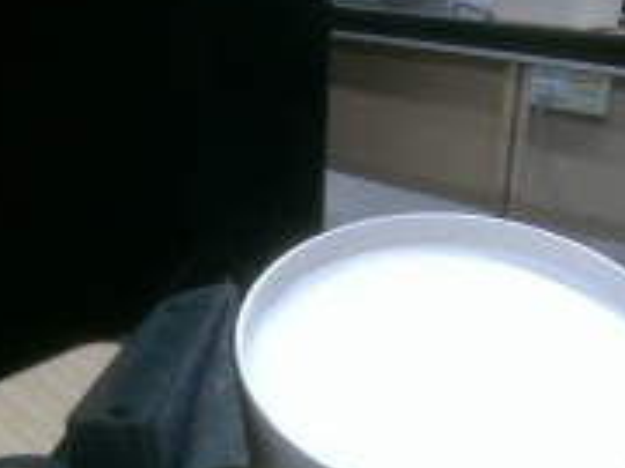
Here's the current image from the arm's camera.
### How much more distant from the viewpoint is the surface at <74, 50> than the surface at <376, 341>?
About 43.6 inches

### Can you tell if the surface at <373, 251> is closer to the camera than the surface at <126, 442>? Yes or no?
No

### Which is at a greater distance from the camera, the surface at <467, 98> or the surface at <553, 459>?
The surface at <467, 98>

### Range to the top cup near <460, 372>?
About 3.1 inches

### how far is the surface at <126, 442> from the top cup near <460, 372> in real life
About 1.4 inches

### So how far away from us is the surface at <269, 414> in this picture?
About 2.8 inches

